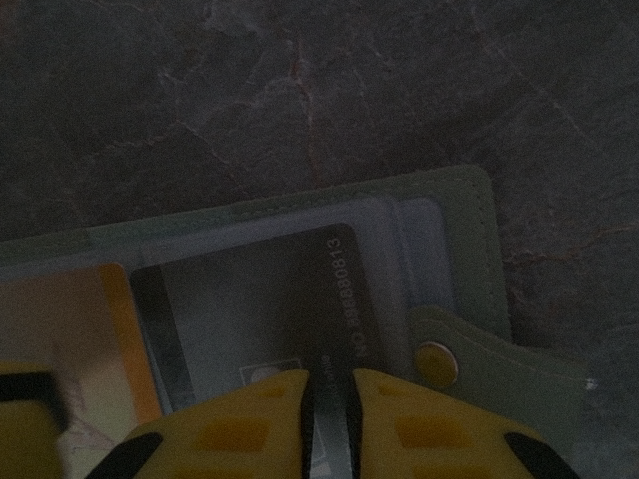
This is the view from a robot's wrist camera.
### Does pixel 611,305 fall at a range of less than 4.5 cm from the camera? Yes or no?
No

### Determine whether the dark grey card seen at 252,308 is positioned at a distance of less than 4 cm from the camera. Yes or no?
No

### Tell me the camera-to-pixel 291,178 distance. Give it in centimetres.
9.8 cm

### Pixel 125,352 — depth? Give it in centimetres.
10.7 cm

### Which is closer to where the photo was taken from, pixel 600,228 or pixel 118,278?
Pixel 600,228

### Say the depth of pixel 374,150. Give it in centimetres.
9.2 cm

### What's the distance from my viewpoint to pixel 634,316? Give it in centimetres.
8.4 cm

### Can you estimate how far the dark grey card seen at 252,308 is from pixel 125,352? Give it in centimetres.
3.9 cm

